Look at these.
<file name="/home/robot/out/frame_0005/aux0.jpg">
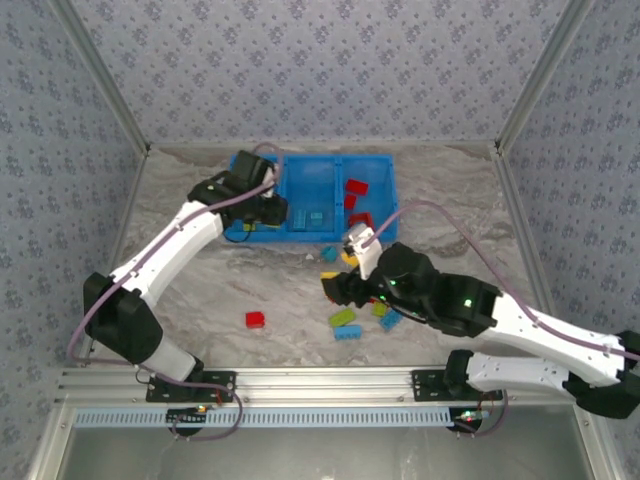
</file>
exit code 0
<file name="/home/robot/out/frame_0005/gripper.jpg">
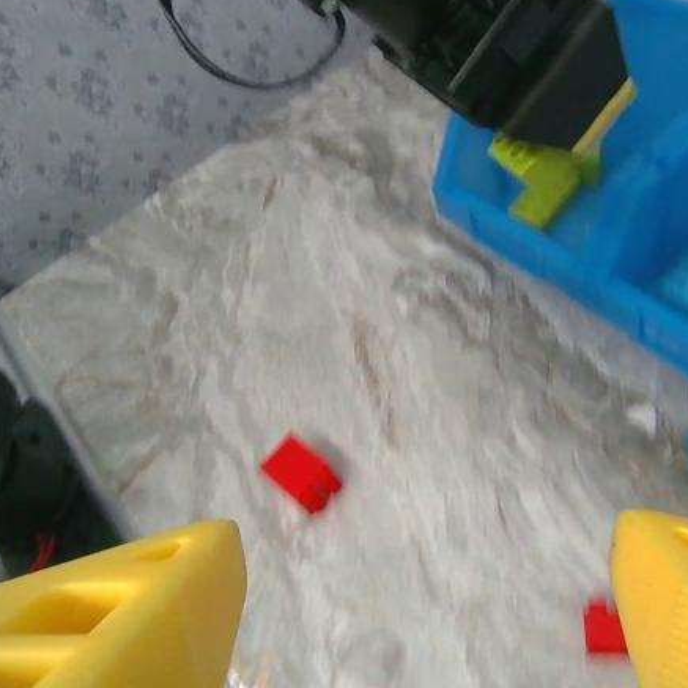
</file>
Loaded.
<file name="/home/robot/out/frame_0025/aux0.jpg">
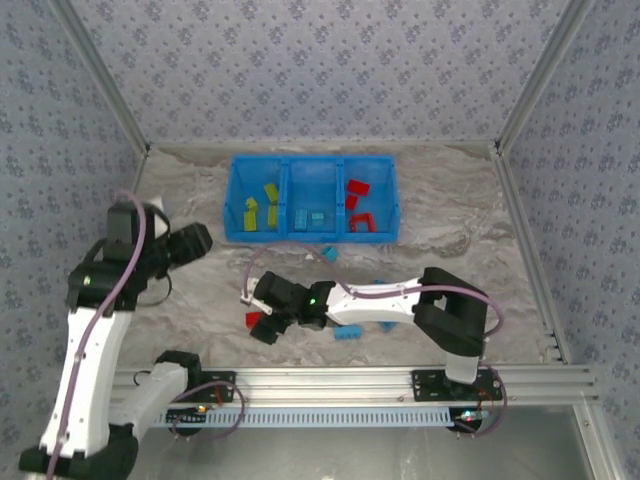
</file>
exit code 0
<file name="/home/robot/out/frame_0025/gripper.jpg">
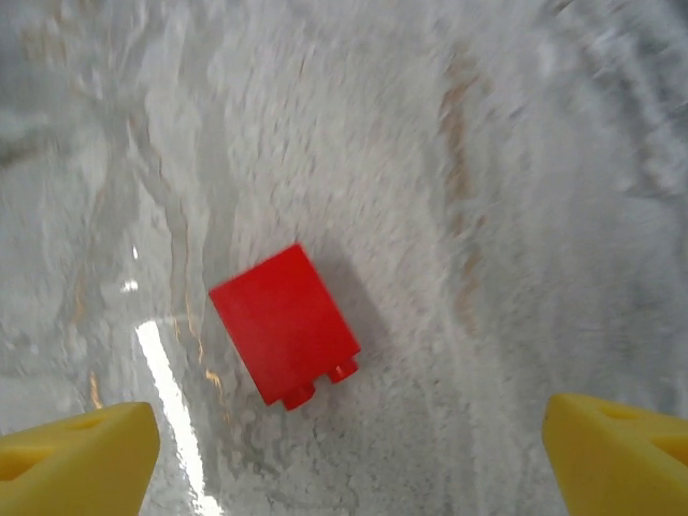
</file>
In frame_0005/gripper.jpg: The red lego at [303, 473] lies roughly 31 cm from the fingertips.
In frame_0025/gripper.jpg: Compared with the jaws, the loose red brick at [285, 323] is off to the left.
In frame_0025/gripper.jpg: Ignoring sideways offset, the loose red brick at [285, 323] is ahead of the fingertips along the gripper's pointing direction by 3 cm.
